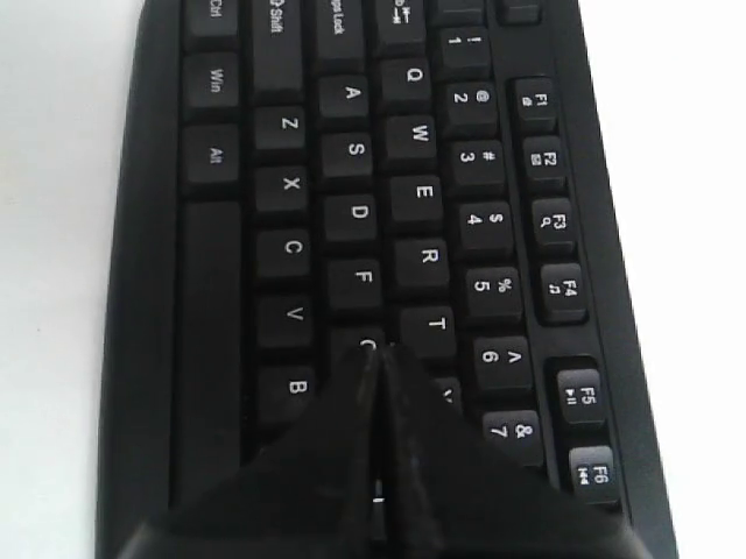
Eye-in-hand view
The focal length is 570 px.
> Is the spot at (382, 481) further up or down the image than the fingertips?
Down.
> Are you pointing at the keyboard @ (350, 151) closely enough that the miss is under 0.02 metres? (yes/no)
No.
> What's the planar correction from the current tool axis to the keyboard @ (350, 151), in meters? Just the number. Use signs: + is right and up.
[-0.007, 0.044]
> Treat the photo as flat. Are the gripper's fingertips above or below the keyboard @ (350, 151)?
Below.
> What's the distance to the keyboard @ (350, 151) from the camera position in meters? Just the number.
0.168
